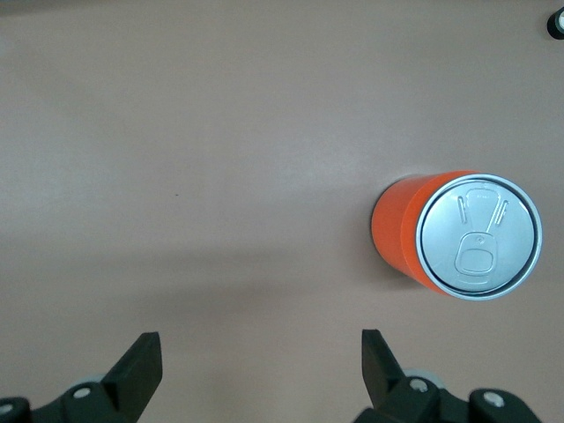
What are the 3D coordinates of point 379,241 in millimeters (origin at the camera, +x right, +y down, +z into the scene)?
(167, 51, 598)

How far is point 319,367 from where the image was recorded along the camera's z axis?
2.166ft

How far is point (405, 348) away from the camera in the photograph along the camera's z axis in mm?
655

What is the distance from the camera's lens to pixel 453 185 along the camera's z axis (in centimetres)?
43.8

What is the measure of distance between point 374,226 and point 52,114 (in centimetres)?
64.0

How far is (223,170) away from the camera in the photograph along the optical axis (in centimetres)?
64.2

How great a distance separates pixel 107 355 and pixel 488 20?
96.2 cm

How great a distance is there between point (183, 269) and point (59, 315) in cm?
26.4

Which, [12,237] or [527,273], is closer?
[527,273]

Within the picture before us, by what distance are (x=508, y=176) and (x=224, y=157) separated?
0.535 m

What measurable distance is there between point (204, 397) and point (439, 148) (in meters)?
0.660

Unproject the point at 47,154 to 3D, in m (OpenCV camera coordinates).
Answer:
(-0.453, -0.111, 0.645)

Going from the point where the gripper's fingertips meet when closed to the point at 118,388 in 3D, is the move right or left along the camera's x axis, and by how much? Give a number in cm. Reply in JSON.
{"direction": "left", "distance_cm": 4.6}

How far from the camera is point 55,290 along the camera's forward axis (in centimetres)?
65.9

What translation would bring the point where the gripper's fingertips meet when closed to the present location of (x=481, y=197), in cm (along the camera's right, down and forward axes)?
(26.6, -7.9, 27.4)

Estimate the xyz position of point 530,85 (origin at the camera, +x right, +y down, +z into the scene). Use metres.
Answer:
(0.456, -0.236, 0.626)

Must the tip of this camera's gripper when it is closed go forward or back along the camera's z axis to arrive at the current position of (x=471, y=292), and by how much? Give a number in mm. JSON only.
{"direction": "forward", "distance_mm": 281}

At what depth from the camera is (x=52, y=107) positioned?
2.101 feet

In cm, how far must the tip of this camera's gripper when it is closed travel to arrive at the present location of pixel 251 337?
53.0

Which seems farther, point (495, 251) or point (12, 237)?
point (12, 237)

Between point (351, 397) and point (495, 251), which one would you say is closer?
point (495, 251)

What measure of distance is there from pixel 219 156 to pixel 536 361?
0.724 metres

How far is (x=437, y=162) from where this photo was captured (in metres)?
0.636

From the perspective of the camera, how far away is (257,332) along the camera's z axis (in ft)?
2.159

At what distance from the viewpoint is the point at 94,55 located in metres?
0.634
